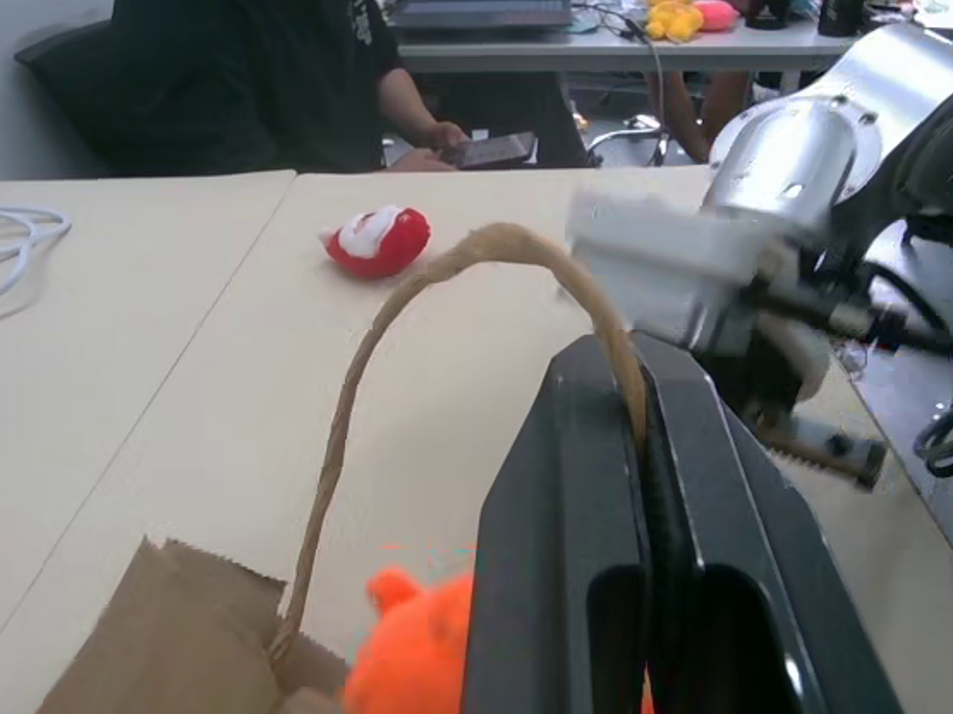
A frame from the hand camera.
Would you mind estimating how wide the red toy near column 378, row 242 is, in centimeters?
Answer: 5.2
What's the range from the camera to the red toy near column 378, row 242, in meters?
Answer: 0.508
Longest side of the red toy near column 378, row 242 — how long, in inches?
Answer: 2.9
